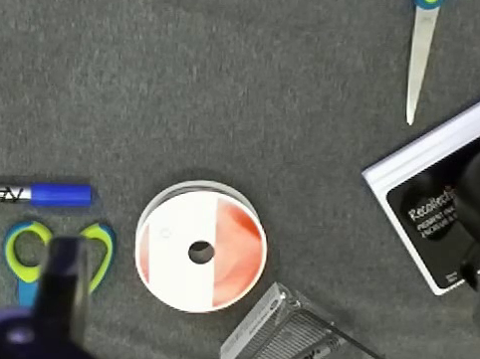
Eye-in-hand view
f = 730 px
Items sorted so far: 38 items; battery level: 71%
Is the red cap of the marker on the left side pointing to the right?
The marker's cap does point to the right, but it is blue rather than red.
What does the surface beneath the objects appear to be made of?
The surface appears to be made of dark grey woven fabric.
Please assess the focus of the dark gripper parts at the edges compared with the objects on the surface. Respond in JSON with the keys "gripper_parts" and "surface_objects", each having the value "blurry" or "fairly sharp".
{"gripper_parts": "blurry", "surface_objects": "fairly sharp"}
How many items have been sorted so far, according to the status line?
According to the status line, 38 items have been sorted so far.
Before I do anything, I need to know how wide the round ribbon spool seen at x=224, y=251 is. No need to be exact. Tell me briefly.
In reality, the round ribbon spool seen at x=224, y=251 is 101 mm wide.
